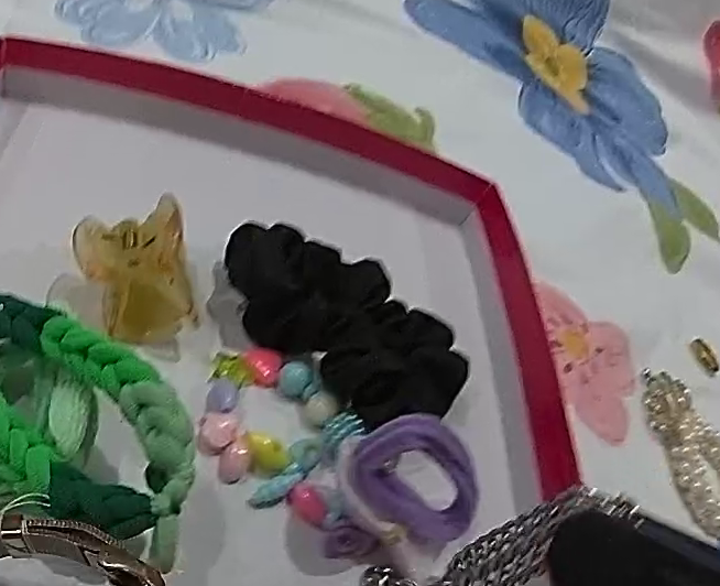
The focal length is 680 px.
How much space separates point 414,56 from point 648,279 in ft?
0.592

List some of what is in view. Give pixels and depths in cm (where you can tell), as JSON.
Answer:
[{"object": "green braided band", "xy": [33, 413]}, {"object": "silver chain", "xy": [465, 578]}, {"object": "red-rimmed white tray", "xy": [514, 303], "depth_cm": 26.0}, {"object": "beaded bracelet", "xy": [263, 447]}, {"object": "black scrunchie", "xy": [344, 319], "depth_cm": 20.3}, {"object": "gold ring", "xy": [707, 357]}]

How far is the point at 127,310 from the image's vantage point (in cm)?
18.1

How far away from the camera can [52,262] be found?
19.1 centimetres

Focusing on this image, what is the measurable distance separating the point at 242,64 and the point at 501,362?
0.594 ft

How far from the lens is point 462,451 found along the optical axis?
182 millimetres

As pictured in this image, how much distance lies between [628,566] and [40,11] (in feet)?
1.022

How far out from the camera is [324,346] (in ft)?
0.659

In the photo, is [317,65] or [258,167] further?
[317,65]

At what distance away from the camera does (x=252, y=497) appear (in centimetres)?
17.2

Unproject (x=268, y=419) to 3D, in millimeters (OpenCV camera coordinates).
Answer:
(-26, 36, 192)

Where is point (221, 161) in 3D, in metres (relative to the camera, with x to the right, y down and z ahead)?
(-0.051, -0.052, 0.261)

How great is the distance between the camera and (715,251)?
0.495 metres

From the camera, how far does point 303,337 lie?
0.659ft

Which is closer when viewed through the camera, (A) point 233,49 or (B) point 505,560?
(B) point 505,560

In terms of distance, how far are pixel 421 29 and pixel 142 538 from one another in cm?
35.8

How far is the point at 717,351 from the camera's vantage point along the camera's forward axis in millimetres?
391

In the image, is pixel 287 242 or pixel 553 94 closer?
pixel 287 242
